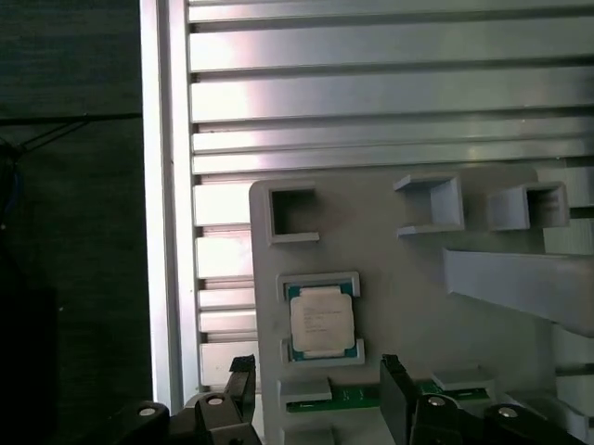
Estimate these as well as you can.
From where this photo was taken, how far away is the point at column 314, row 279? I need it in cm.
25.9
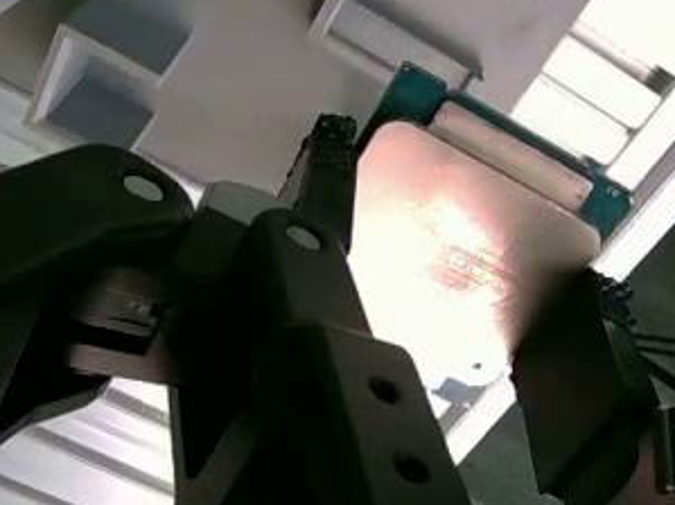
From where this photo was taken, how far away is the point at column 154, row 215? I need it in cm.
10.4
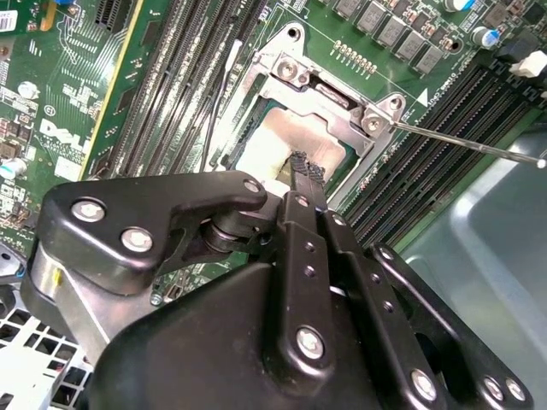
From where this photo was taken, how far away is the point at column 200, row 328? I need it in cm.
6.1
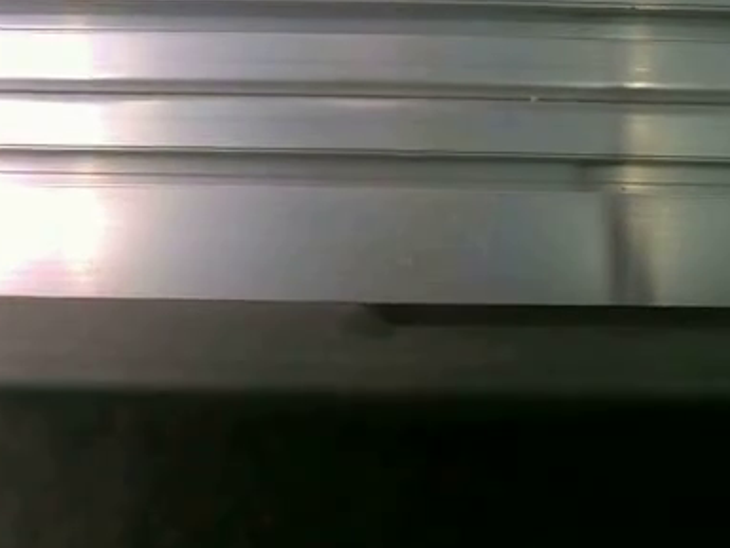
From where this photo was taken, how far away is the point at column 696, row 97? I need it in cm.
20.0
